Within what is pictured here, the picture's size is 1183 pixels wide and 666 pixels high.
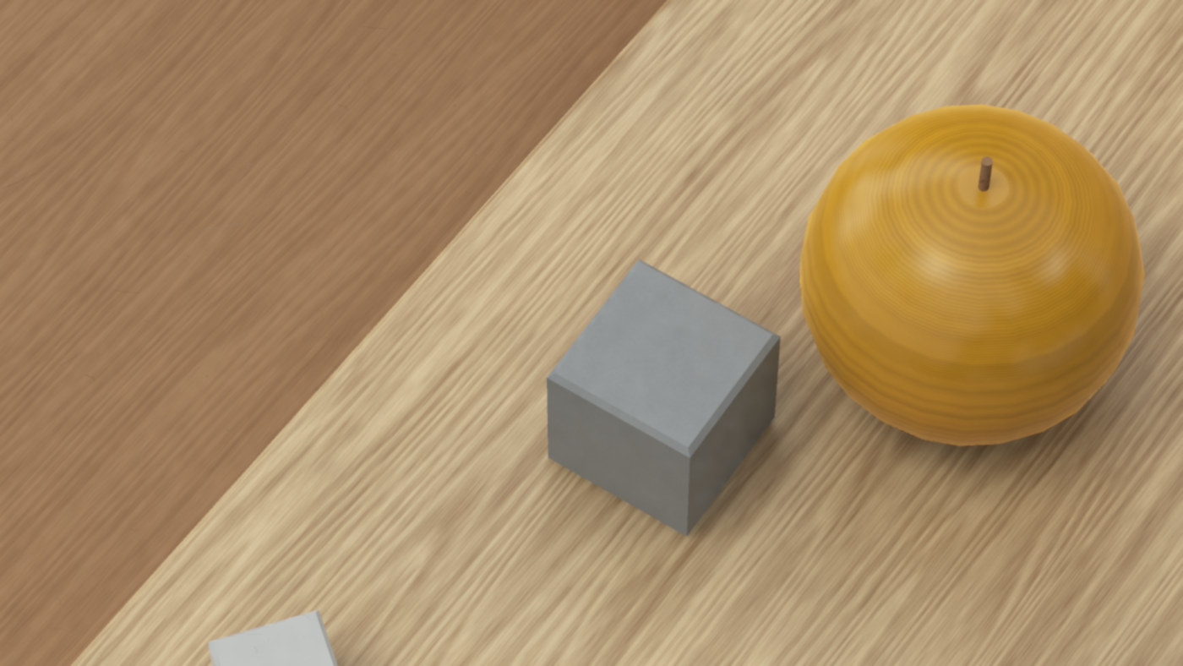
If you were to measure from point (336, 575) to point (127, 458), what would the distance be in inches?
34.24

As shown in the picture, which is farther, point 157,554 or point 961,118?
point 157,554

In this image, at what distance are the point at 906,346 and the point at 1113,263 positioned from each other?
0.051 m

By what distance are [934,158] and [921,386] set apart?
0.052 m

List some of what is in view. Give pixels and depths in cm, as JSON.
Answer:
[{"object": "cube", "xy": [662, 396], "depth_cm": 94.4}]

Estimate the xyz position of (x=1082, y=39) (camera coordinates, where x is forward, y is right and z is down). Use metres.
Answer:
(1.045, 0.123, -0.074)

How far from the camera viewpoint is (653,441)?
941mm

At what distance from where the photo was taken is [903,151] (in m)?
0.944

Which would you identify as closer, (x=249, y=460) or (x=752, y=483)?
(x=752, y=483)

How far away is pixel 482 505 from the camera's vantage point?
973 millimetres

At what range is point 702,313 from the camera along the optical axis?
37.62 inches

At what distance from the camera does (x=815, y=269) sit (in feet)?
3.112

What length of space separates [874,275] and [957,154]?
3.4 centimetres

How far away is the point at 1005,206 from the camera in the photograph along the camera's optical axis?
3.052 ft

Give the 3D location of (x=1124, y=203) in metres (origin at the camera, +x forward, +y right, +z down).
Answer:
(0.953, 0.122, -0.030)

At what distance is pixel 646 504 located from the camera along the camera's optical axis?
3.173 ft

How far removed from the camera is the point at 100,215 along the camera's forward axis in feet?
6.198
